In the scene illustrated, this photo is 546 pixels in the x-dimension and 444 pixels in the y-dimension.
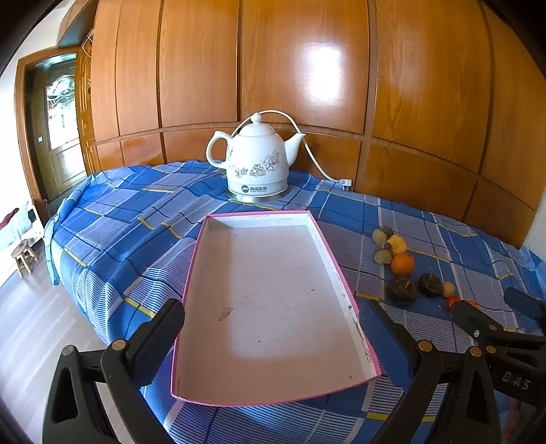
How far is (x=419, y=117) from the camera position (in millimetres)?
382

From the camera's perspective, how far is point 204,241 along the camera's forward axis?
330 mm

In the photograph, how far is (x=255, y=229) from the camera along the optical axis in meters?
0.377

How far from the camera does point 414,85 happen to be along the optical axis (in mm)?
335

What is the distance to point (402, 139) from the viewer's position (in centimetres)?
44.0

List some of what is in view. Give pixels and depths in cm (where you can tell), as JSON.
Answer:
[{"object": "small stool", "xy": [23, 258]}, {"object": "empty pink-rimmed white tray", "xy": [348, 293], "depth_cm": 22.7}, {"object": "white ceramic kettle", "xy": [254, 160], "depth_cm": 42.3}]

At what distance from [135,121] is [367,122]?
0.957 m

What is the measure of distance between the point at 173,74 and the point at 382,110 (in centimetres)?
72.5

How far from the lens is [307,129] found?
53.6 centimetres

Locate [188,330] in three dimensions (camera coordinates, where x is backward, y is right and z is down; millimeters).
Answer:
(-203, -91, 102)

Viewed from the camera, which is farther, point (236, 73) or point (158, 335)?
point (236, 73)

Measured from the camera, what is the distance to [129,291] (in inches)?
9.77

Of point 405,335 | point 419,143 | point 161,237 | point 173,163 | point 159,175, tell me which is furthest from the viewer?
point 173,163

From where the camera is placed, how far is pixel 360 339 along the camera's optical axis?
190 millimetres

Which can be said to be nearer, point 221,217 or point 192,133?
point 221,217

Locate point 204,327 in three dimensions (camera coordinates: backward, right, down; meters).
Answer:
(-0.215, -0.076, 0.102)

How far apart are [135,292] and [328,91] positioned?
2.033 ft

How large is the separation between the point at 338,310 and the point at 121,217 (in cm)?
52.2
